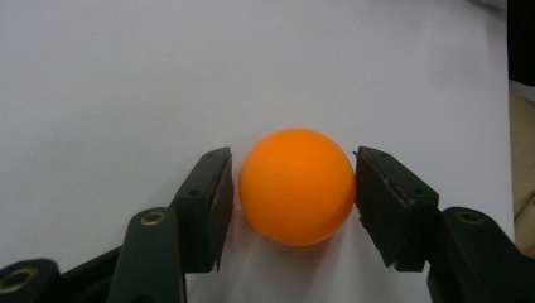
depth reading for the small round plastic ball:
75 millimetres
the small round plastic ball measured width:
36 millimetres
